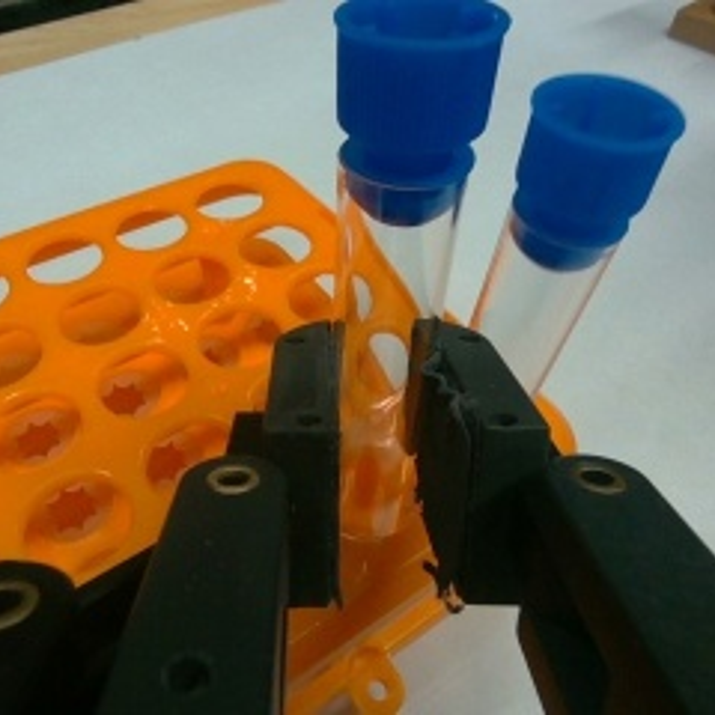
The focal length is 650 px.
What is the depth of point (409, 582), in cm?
9.8
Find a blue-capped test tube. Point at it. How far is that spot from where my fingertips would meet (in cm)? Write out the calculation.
Where the fingertips would meet: at (371, 401), depth: about 11.4 cm
Blue-capped test tube: at (606, 126), depth: about 7.1 cm
Ahead = object depth - fingertip depth = 7.1 - 11.4 = -4.3 cm
Right of the fingertips: about 2.3 cm
Down from the fingertips: about -3.3 cm
Straight-line distance = sqrt(ahead^2 + right^2 + down^2) = sqrt((-4.3)^2 + 2.3^2 + (-3.3)^2) = 5.9 cm
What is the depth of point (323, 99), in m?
0.305
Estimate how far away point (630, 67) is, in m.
0.336
